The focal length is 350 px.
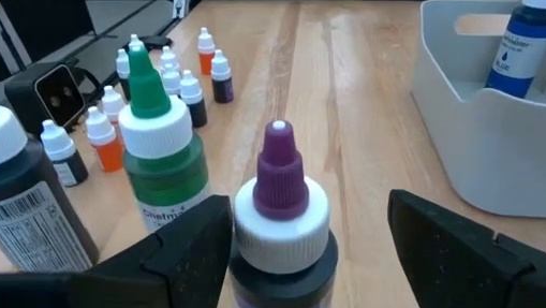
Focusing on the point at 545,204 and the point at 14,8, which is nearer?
the point at 545,204

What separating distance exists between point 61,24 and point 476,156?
10.125ft

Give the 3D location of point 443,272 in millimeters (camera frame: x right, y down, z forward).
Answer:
(38, 26, 78)

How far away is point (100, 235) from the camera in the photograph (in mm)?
212

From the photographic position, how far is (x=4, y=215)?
145mm

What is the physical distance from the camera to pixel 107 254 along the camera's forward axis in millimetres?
201

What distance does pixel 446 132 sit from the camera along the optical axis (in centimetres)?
23.8

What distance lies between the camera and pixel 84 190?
0.243 meters

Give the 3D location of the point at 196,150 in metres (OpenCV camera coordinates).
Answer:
(-0.032, -0.001, 0.150)

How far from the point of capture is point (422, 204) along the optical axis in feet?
0.304

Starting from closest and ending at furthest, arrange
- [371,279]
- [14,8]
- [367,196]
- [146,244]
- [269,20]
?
1. [146,244]
2. [371,279]
3. [367,196]
4. [269,20]
5. [14,8]

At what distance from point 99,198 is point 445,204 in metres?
0.229

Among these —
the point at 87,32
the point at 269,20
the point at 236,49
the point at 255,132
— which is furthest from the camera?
the point at 87,32

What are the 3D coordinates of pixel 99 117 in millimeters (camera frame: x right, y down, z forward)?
(-119, -25, 238)

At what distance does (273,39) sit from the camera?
1.514 feet

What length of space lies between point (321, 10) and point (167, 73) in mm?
358

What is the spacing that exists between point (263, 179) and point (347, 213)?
142mm

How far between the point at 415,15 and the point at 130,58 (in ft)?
1.700

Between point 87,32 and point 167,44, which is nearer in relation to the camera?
point 167,44

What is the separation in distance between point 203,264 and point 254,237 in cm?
1.8

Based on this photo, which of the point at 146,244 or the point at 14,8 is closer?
the point at 146,244

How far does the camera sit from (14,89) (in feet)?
0.857

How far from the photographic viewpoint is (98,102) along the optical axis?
345mm
